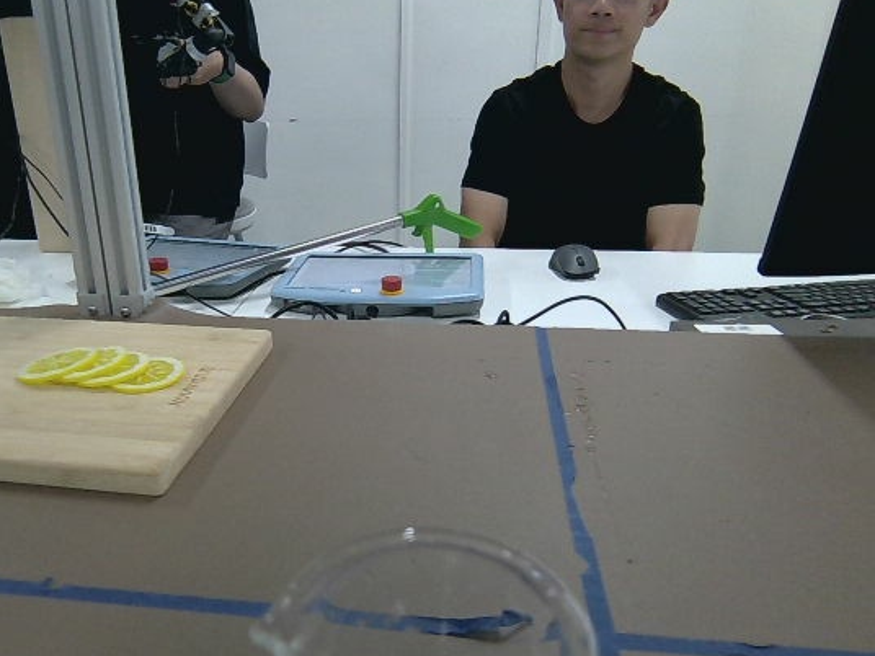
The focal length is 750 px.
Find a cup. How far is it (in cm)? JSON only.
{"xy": [423, 645], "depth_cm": 31.9}
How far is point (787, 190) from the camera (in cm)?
67.5
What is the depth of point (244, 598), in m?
0.363
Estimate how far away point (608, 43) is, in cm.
131.2
